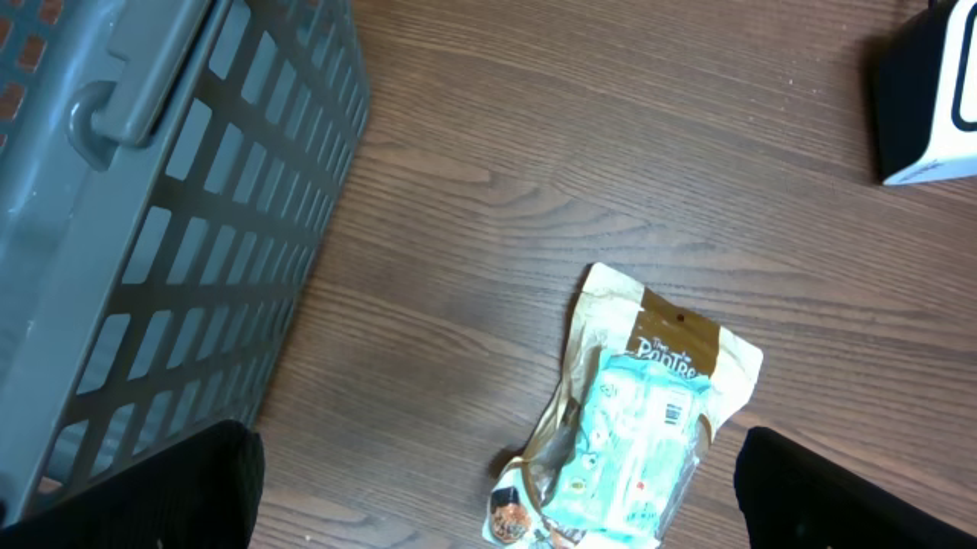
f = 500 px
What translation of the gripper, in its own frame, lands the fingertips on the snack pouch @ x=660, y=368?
4.7 inches to the right, 5.5 inches down, 8.4 inches forward
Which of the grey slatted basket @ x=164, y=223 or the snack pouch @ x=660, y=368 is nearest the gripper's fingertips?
The grey slatted basket
